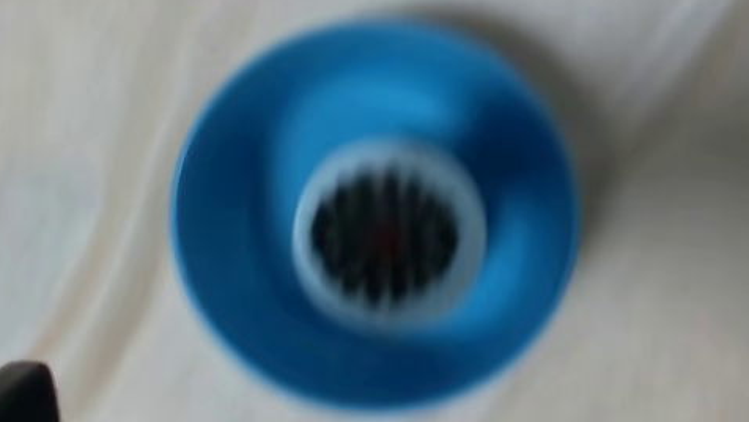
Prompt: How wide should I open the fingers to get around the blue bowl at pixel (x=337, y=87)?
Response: about 11.1 cm

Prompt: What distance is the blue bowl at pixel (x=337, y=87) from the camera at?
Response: about 30.0 cm

